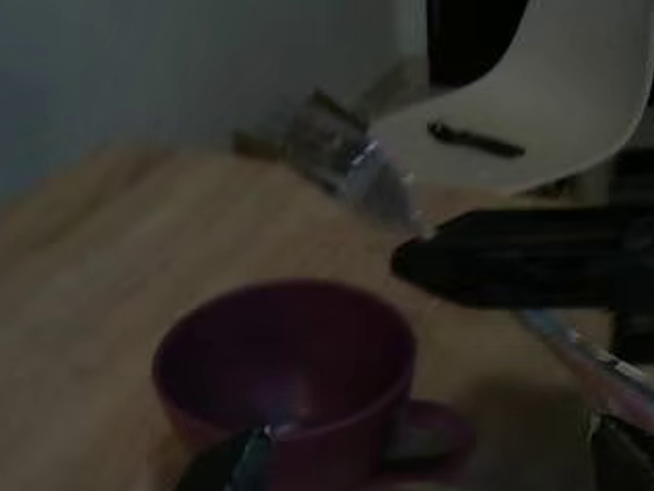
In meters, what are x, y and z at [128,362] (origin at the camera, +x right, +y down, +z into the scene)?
(-0.106, 0.063, 0.450)

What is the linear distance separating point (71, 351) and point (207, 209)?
0.569 ft

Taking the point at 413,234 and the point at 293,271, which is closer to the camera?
the point at 413,234

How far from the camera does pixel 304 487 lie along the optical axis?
0.323m

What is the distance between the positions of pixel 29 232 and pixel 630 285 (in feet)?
1.499

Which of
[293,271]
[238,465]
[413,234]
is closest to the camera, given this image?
[238,465]

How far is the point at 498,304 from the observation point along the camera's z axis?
273 mm

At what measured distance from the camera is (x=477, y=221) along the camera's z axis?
273mm

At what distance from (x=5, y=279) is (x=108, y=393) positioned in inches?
6.09

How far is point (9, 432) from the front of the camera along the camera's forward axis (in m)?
0.404

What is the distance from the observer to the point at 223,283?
0.513m

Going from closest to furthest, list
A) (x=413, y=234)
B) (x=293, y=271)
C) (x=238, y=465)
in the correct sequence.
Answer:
1. (x=238, y=465)
2. (x=413, y=234)
3. (x=293, y=271)

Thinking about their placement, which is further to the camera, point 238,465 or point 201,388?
point 201,388

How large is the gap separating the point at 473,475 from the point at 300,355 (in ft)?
0.311

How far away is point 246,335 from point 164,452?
6.6cm

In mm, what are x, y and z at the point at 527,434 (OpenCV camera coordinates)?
(91, 85, 371)

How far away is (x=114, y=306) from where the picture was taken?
501mm

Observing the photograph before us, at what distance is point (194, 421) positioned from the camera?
0.320 meters

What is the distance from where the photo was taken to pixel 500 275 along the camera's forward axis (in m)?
0.263

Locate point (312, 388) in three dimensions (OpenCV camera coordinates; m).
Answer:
(-0.006, 0.066, 0.383)

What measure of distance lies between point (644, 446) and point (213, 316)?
0.965ft

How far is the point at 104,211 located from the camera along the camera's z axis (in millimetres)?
613
